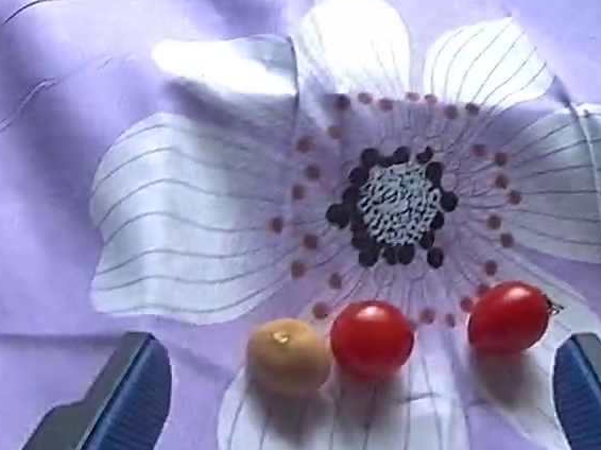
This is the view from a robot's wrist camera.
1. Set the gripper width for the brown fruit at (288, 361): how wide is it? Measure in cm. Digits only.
2.7
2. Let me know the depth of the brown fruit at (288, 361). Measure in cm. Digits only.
19.6
